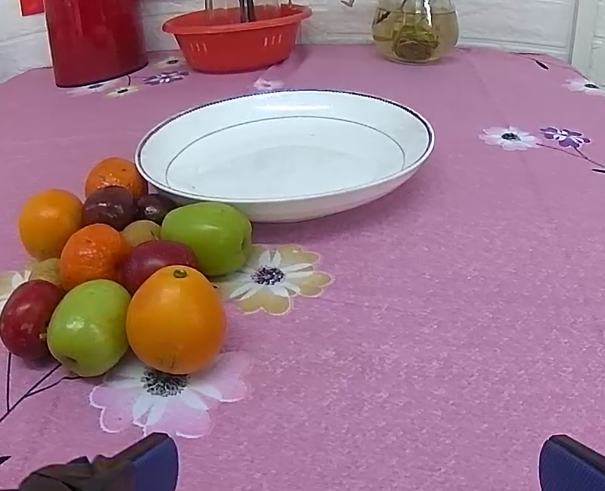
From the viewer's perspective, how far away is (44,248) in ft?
0.979

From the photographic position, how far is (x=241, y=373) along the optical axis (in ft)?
0.782

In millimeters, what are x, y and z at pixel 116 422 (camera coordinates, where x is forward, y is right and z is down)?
(217, -78, 71)

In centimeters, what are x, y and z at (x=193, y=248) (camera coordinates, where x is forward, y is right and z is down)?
(28.2, -5.5, 0.1)

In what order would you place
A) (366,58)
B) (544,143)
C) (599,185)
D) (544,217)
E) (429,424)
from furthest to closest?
(366,58) > (544,143) > (599,185) > (544,217) > (429,424)

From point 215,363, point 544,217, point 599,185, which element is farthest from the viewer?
point 599,185

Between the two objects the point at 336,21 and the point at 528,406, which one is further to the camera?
the point at 336,21

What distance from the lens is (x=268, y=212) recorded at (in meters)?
0.305

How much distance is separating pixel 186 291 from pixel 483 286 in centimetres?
15.0

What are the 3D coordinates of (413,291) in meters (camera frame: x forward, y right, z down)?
(0.277, 0.055, 0.023)

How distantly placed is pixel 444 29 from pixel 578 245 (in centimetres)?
41.9

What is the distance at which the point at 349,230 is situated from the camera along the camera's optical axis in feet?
1.084

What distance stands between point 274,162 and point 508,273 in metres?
0.190

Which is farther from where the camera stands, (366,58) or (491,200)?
(366,58)

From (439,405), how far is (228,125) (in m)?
0.307

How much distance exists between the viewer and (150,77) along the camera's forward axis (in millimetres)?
674

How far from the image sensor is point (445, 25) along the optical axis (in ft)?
2.073

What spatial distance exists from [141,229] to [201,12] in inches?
21.02

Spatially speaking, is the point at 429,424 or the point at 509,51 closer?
the point at 429,424

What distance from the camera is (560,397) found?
0.211m

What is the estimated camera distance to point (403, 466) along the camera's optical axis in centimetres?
19.1

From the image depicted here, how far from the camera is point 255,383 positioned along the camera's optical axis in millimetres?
233

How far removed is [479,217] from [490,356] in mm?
123
